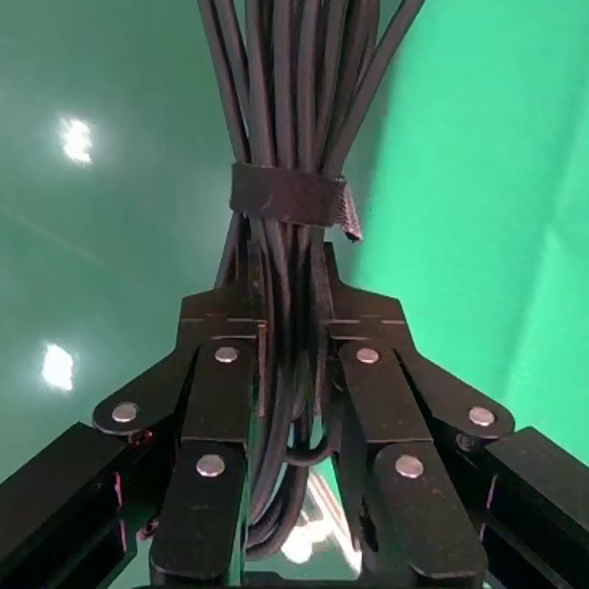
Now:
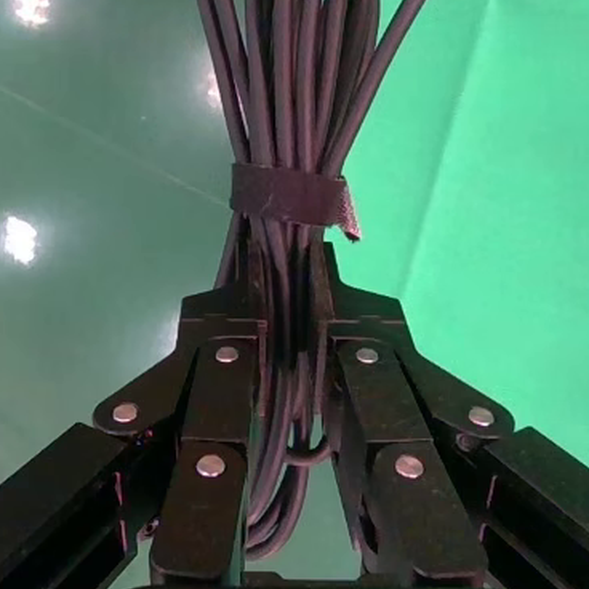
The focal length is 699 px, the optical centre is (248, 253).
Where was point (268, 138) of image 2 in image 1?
on the gripper
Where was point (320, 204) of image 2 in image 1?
on the gripper
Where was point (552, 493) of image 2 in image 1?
on the gripper
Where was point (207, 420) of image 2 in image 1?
on the gripper
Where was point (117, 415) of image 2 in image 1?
on the gripper
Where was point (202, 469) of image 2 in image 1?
on the gripper
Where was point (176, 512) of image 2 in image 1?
on the gripper
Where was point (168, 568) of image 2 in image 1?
on the gripper
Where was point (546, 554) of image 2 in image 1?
on the gripper
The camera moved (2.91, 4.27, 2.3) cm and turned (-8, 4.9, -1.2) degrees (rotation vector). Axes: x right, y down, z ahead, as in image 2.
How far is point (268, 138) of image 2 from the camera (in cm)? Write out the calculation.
Match in image 1: it moves with the camera, so can't triangulate
Depth by eye ≈ 14.2 cm
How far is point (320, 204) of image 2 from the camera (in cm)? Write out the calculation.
Match in image 1: it moves with the camera, so can't triangulate
Depth by eye ≈ 14.2 cm
